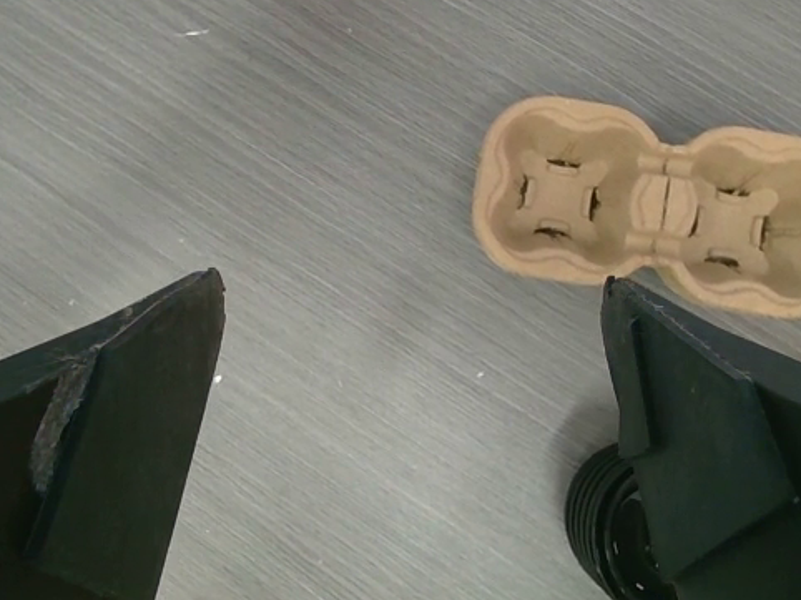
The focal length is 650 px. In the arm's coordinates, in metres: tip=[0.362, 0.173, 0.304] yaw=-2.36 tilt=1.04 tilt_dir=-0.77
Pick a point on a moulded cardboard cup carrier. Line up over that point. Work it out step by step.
Moulded cardboard cup carrier: pixel (738, 213)
Going straight down, the gripper lands at: (428, 311)
Error right in the image ~ 0.197 m
Error up in the image ~ 0.062 m
Image right, in the arm's axes = (cos(yaw), sin(yaw)) = (cos(-2.36), sin(-2.36)) = (-0.710, -0.704)
Image up, in the arm's axes = (-sin(yaw), cos(yaw)) = (0.704, -0.710)
Move = error right * image right + error up * image up = 0.197 * (-0.710, -0.704) + 0.062 * (0.704, -0.710) = (-0.096, -0.183) m
Target = tip + move = (0.362, 0.173) + (-0.096, -0.183) = (0.266, -0.010) m
Length of the move = sqrt((-0.096)**2 + (-0.183)**2) = 0.207 m
Lined up to begin with (within 0.02 m)? 0.207 >= 0.02, so no
